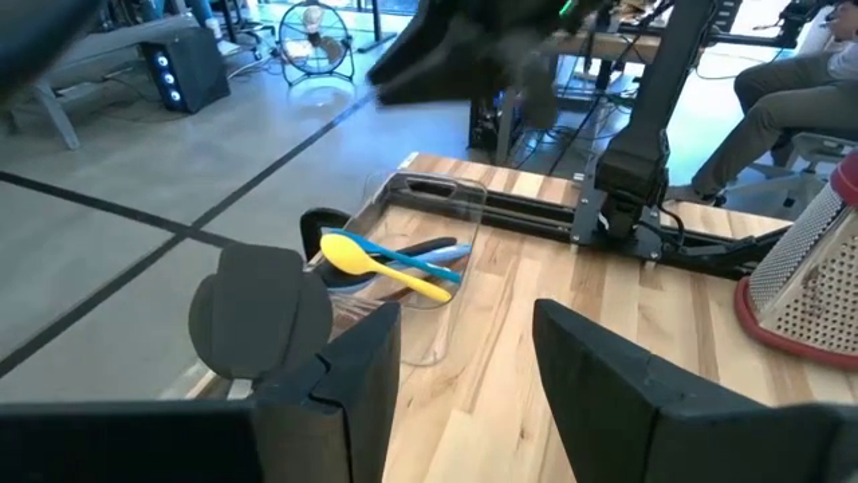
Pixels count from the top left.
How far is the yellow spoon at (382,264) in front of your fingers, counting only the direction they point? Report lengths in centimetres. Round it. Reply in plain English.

36 centimeters ahead.

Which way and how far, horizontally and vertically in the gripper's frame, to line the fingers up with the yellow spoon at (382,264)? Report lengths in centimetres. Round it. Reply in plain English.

It's 7 centimeters to the left and 13 centimeters down.

